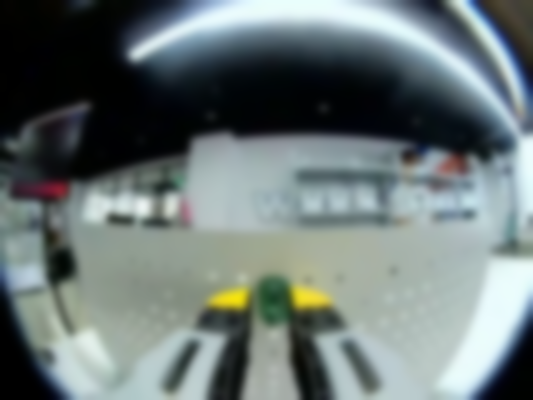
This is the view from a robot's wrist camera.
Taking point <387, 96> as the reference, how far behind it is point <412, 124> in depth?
about 14.6in
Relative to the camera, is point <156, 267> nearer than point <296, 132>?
yes
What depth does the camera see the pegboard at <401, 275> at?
about 4.5in
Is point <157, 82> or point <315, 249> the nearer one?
point <315, 249>
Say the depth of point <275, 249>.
about 5.1in
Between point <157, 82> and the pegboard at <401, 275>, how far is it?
about 107.1in
